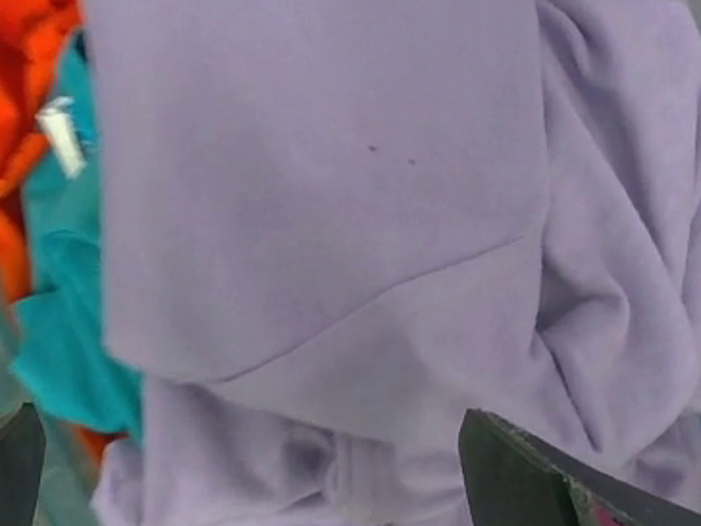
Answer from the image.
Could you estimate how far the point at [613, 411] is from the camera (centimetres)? Around 18.9 cm.
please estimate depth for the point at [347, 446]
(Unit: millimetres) Around 184 mm.
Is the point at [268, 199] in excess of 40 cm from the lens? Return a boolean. False
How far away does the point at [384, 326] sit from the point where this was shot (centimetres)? Around 17.8 cm.
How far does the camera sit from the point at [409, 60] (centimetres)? Around 21.7 cm.
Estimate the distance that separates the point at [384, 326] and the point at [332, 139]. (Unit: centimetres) Around 5.6 cm.
